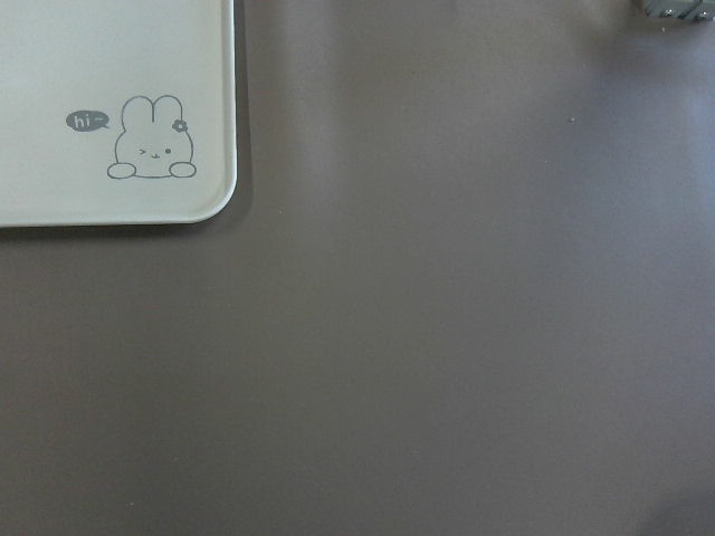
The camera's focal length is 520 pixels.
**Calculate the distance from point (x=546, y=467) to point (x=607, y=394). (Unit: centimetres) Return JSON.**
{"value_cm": 7.0}

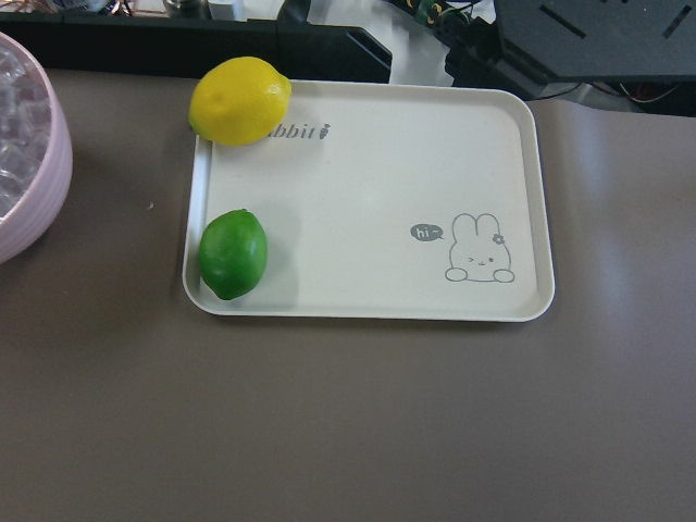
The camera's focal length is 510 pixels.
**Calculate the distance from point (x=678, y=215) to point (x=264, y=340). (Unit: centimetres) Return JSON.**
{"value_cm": 38.6}

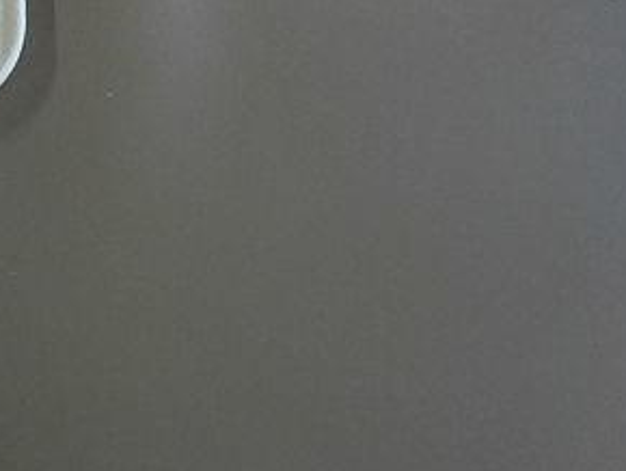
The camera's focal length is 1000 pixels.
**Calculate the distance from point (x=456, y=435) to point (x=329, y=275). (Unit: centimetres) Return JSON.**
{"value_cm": 7.5}

